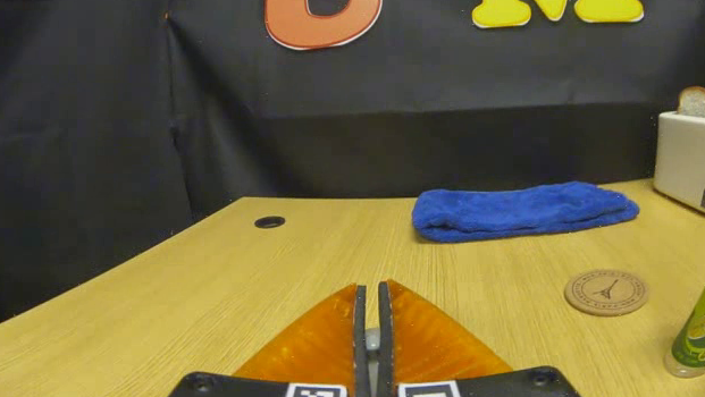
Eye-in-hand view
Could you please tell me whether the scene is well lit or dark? Well lit
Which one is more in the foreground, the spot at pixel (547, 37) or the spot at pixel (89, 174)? spot at pixel (547, 37)
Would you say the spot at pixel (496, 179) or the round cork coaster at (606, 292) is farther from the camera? spot at pixel (496, 179)
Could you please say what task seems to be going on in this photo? The gripper is poised over a wooden table with its jaws closed and empty, so no specific task is clear yet.
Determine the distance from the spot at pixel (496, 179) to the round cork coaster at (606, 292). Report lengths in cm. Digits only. 38.2
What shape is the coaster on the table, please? The coaster is round, like a flat disc.
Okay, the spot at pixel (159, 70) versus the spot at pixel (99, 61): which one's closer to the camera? spot at pixel (99, 61)
